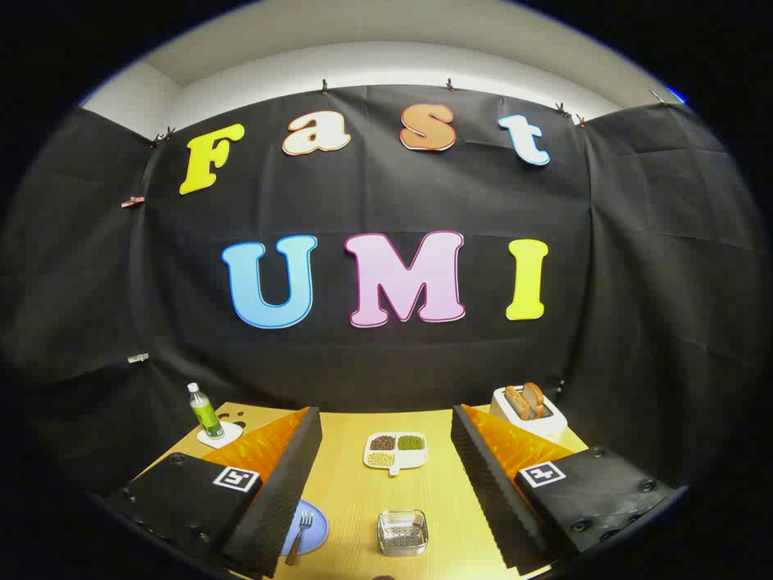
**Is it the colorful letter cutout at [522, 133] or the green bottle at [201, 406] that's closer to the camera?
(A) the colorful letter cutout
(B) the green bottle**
(B)

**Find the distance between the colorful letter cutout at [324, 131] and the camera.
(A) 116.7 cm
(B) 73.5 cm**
(B)

